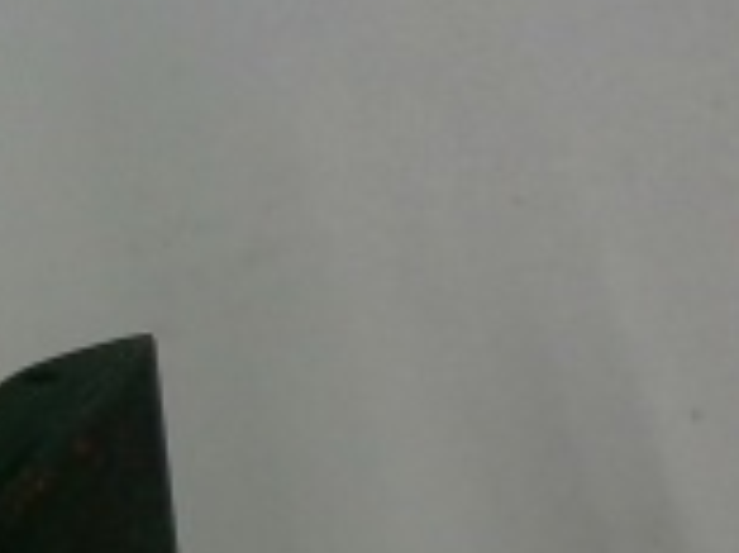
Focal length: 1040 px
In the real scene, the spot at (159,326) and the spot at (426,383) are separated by 5.9 cm, point to point.
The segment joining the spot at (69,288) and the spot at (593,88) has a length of 12.2 cm.
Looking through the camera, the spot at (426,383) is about 21.5 cm away.
